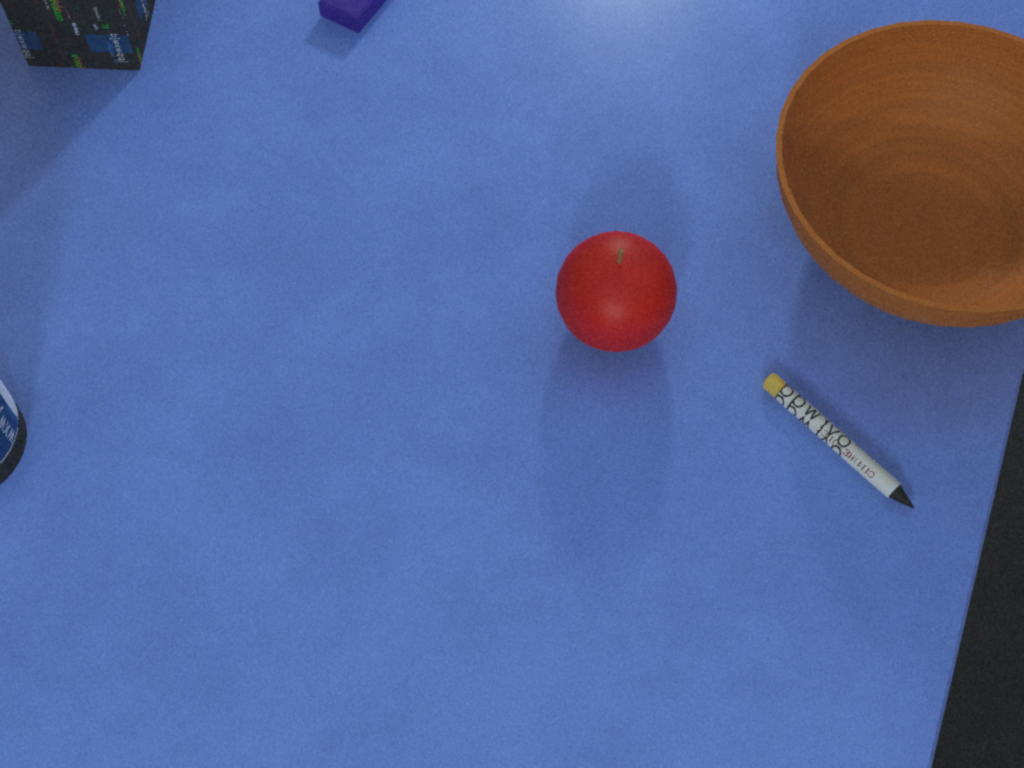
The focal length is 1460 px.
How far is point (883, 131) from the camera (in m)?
0.821
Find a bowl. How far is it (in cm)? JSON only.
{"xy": [913, 170], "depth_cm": 82.1}
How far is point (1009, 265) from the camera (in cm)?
78.8
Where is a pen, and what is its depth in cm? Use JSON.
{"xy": [836, 439], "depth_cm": 73.8}
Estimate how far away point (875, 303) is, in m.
0.732
